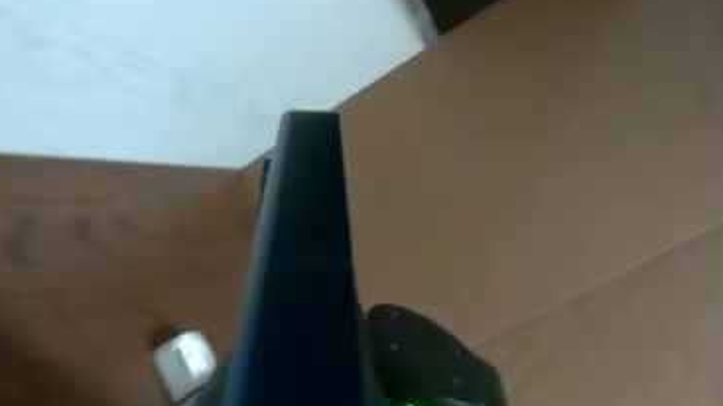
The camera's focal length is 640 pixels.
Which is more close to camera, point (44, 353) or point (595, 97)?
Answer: Point (44, 353)
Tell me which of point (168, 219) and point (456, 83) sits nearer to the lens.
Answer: Point (168, 219)
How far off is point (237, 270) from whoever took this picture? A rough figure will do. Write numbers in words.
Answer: Eighty-six centimetres
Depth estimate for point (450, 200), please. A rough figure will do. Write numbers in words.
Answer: Ninety-four centimetres
